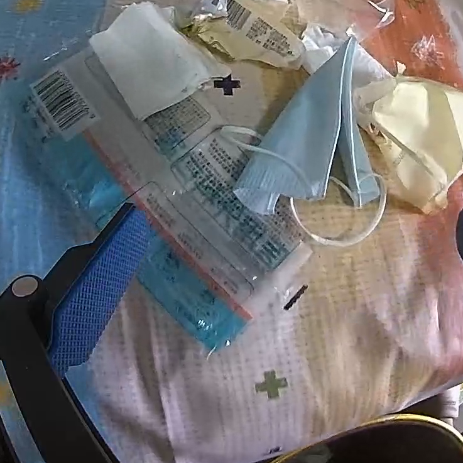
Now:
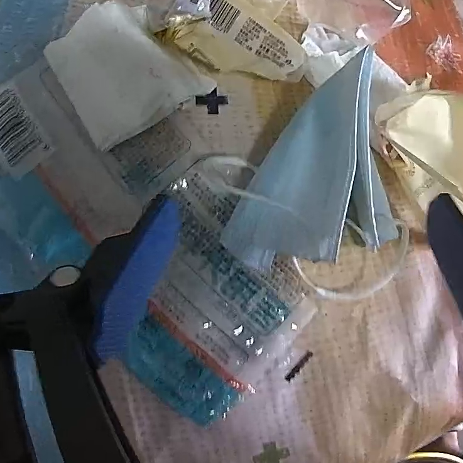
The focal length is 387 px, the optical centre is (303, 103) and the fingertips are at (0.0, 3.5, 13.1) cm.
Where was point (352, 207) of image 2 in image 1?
[342, 172]
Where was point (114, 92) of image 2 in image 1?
[148, 74]
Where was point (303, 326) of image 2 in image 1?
[300, 266]
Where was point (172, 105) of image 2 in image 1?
[195, 86]
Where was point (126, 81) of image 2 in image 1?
[158, 66]
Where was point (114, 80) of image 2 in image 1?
[148, 65]
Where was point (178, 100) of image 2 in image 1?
[200, 82]
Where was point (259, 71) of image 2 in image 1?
[266, 60]
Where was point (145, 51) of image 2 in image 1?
[174, 43]
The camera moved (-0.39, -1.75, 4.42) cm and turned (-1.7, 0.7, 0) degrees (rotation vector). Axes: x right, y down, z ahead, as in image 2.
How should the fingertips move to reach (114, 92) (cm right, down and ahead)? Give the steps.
In image 1: (148, 74)
Lens distortion: too large to triangulate
Depth ≈ 15.8 cm
Right of the camera ≈ -8.4 cm
Down from the camera ≈ -0.5 cm
From the fingertips = (right, down, depth) - fingertips = (-8.4, -0.5, 15.8) - (0.0, 3.5, 13.1) = (-8.4, -4.0, 2.7) cm
Between the fingers? no
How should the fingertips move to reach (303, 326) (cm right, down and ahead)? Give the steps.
In image 1: (300, 266)
Lens distortion: too large to triangulate
Depth ≈ 15.1 cm
Right of the camera ≈ 0.0 cm
Down from the camera ≈ 9.9 cm
From the fingertips = (right, down, depth) - fingertips = (0.0, 9.9, 15.1) - (0.0, 3.5, 13.1) = (0.0, 6.4, 2.0) cm
Between the fingers? no
